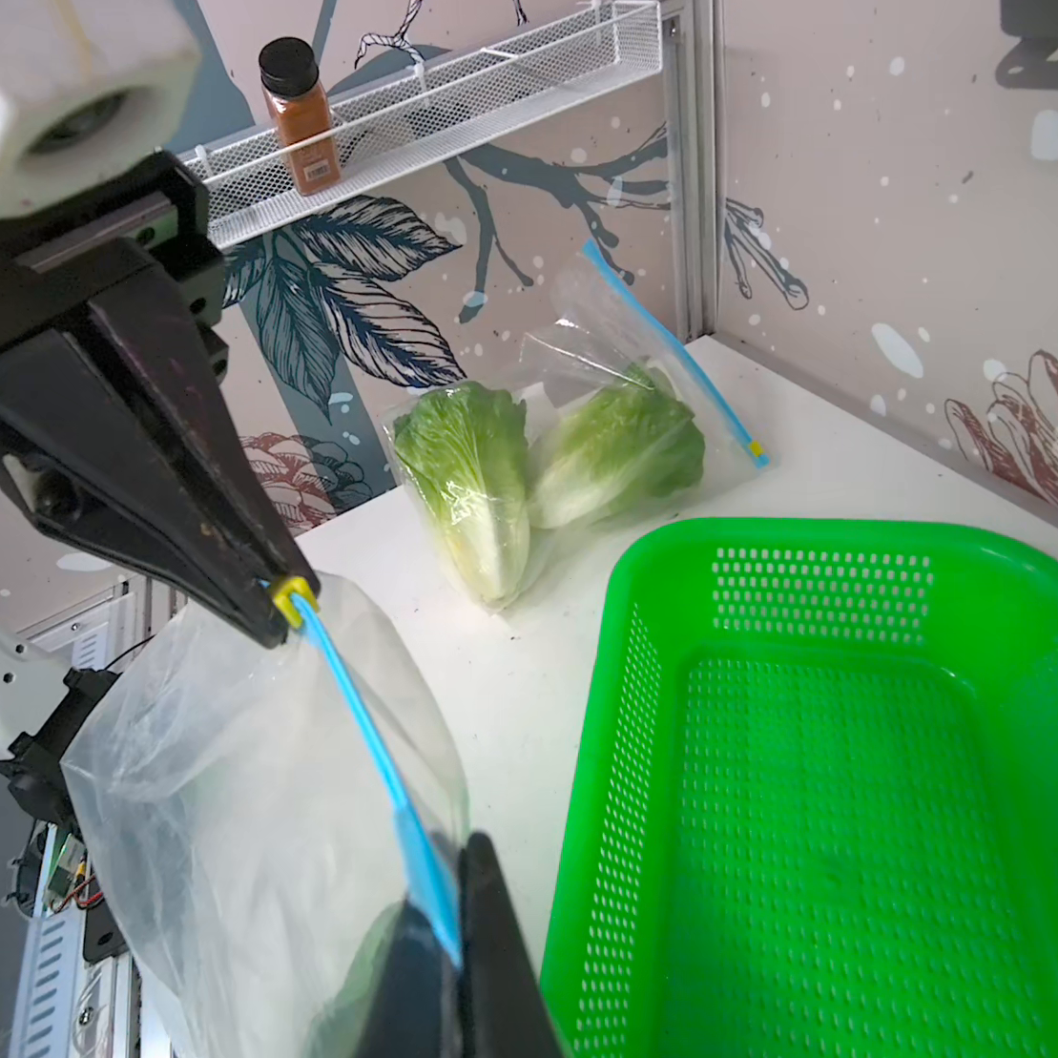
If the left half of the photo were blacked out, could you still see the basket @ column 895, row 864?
yes
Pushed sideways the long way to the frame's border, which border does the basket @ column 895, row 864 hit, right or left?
left
